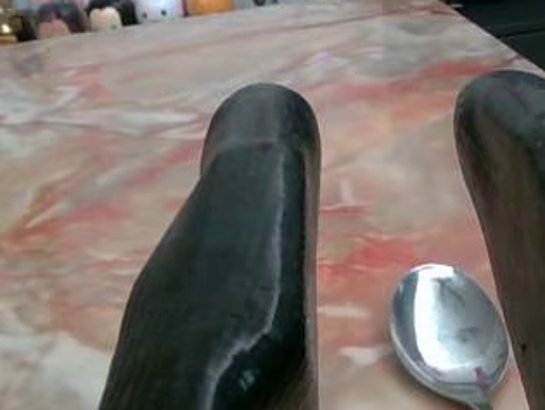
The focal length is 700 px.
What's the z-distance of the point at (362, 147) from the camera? 416mm
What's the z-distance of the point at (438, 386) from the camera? 224mm
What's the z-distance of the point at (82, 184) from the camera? 438mm
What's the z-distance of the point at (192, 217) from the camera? 69mm
